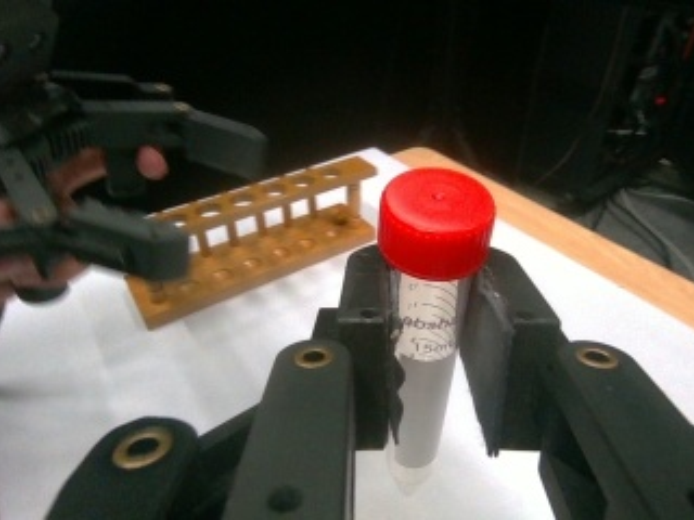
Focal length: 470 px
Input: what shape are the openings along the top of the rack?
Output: round holes
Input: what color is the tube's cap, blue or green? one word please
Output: red
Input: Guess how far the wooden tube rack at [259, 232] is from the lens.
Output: 49.4 centimeters
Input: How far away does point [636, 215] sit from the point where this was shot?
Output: 168.4 centimeters
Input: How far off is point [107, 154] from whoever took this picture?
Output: 23.6 centimeters
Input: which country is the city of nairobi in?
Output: kenya
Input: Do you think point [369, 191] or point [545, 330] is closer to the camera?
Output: point [545, 330]
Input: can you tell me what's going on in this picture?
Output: a dark gripper is holding a capped plastic tube upright over a white surface, with a wooden rack and another gripper behind it.
